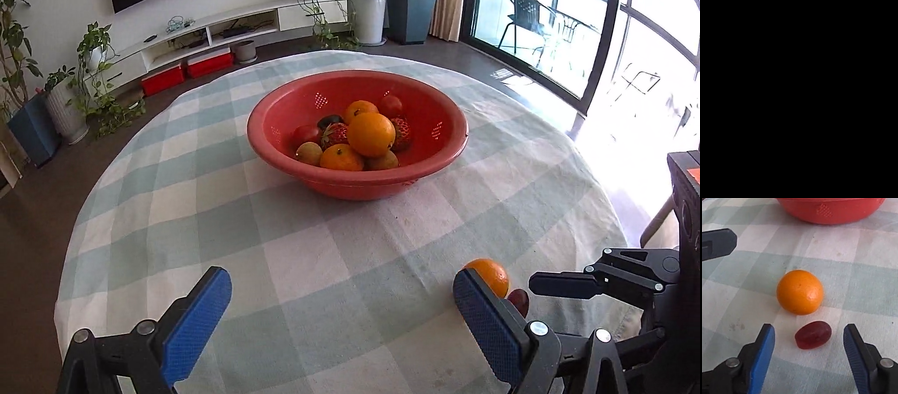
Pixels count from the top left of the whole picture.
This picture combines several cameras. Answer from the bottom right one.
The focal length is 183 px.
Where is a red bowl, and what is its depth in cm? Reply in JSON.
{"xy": [837, 211], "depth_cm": 18.4}
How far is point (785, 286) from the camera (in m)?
0.138
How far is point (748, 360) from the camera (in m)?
0.078
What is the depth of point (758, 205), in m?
0.290
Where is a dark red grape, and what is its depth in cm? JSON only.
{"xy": [813, 334], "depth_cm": 12.6}
